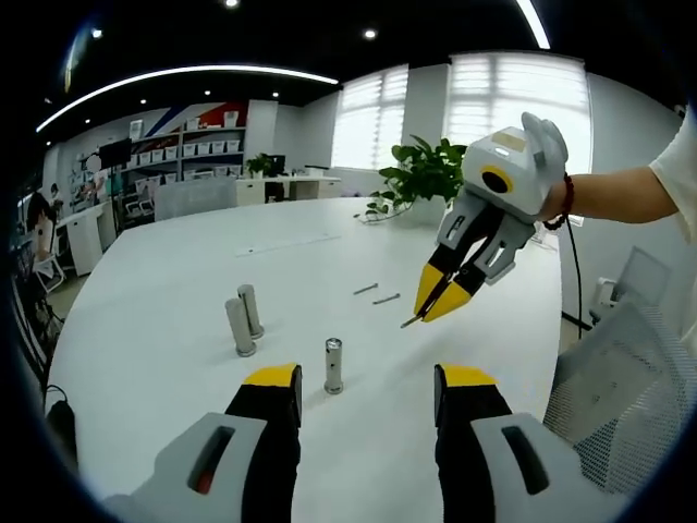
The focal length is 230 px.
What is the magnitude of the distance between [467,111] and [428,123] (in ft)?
1.79

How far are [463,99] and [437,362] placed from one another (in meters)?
2.86

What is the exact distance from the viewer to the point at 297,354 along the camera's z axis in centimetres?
23.5

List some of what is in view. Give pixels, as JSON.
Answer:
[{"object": "thin cotter pin", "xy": [412, 320]}]

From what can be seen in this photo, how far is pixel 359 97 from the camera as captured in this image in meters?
3.21

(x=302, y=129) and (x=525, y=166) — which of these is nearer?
(x=525, y=166)

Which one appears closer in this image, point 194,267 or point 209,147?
point 194,267

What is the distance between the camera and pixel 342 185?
386.0cm

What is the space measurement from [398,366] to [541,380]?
7.70 inches

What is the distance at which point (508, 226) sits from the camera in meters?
0.17

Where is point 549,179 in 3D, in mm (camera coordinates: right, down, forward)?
(138, -64, 121)

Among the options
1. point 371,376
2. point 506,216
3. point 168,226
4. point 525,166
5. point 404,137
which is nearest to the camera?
point 525,166

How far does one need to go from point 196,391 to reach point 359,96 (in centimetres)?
430.4

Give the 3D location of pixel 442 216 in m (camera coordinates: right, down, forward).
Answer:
(0.319, -0.200, 0.879)

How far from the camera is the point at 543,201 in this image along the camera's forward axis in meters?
0.13

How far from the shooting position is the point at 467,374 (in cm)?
8.9

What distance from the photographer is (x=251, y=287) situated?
23.4cm

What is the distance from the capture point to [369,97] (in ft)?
10.03
